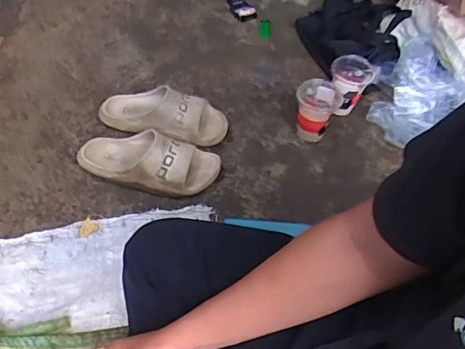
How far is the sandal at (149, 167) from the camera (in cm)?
97.9
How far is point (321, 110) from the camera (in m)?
1.00
